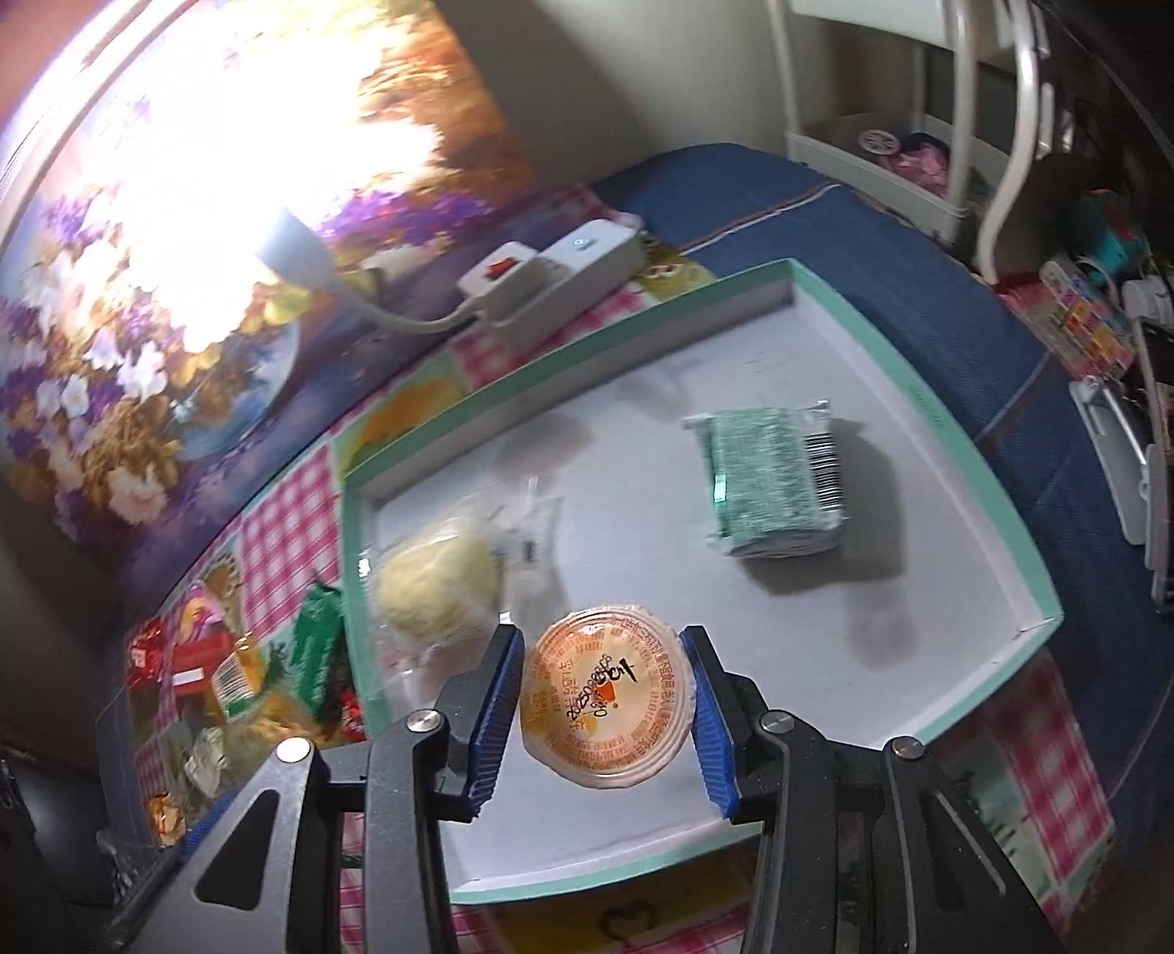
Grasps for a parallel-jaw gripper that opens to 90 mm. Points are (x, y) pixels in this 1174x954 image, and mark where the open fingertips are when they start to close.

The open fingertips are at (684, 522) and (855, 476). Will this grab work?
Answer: Yes

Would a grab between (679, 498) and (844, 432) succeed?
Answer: Yes

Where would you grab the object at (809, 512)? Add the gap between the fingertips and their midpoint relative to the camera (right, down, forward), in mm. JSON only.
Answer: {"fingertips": [[677, 469], [857, 495]], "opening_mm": 84, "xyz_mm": [76, -16, 188]}

